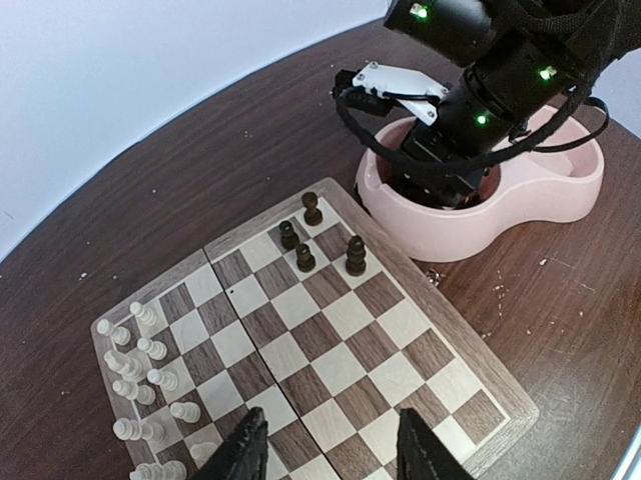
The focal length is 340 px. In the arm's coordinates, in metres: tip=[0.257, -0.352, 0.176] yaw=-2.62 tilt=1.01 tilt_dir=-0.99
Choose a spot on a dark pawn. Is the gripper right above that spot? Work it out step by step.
Dark pawn: at (355, 265)
Going straight down, the gripper lands at: (349, 437)
Offset right in the picture ~ 0.007 m
Offset up in the picture ~ 0.129 m
Picture right, in the arm's axes = (cos(yaw), sin(yaw)) = (cos(-2.62), sin(-2.62)) = (-0.867, -0.498)
Picture up, in the arm's axes = (-sin(yaw), cos(yaw)) = (0.498, -0.867)
Move = offset right * picture right + offset up * picture up = 0.007 * (-0.867, -0.498) + 0.129 * (0.498, -0.867) = (0.058, -0.115) m
New position = tip + move = (0.257, -0.352) + (0.058, -0.115) = (0.315, -0.467) m
Length of the move = sqrt(0.058**2 + (-0.115)**2) = 0.129 m
Lined up (within 0.02 m)? 0.129 >= 0.02, so no
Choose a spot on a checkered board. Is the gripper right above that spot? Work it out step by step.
Checkered board: at (324, 347)
Going straight down, the gripper lands at: (349, 437)
Offset right in the picture ~ -0.018 m
Offset up in the picture ~ 0.067 m
Picture right, in the arm's axes = (cos(yaw), sin(yaw)) = (cos(-2.62), sin(-2.62)) = (-0.867, -0.498)
Picture up, in the arm's axes = (-sin(yaw), cos(yaw)) = (0.498, -0.867)
Move = offset right * picture right + offset up * picture up = -0.018 * (-0.867, -0.498) + 0.067 * (0.498, -0.867) = (0.049, -0.049) m
New position = tip + move = (0.257, -0.352) + (0.049, -0.049) = (0.306, -0.401) m
Length of the move = sqrt(0.049**2 + (-0.049)**2) = 0.069 m
Lined up (within 0.02 m)? 0.069 >= 0.02, so no
